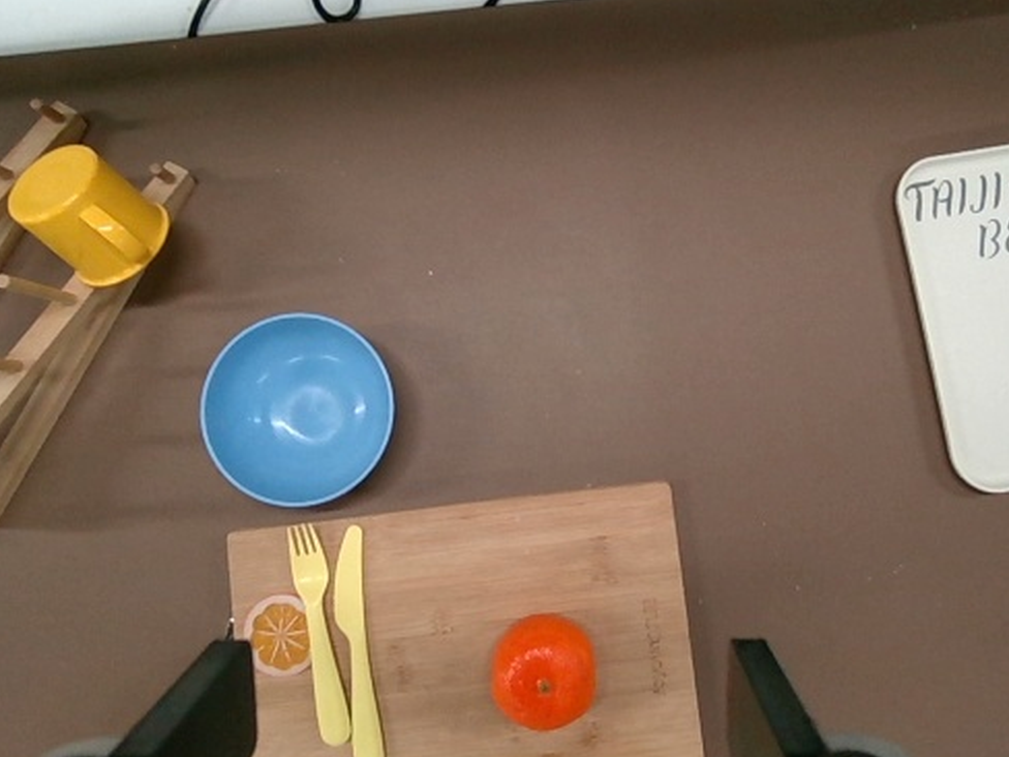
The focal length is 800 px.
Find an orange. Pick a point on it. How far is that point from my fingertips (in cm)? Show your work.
Where the fingertips would meet: pixel (494, 657), depth ≈ 16.4 cm
Orange: pixel (544, 664), depth ≈ 52.8 cm
Forward = object depth − fingertip depth = 52.8 − 16.4 = 36.4 cm
Right of the fingertips ≈ 1.1 cm
Down from the fingertips ≈ 14.3 cm
Distance = √(forward² + right² + down²) = √(36.4² + 1.1² + 14.3²) = 39.1 cm
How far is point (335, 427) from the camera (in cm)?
59.9
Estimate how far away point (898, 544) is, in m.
0.609
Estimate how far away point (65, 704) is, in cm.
58.6
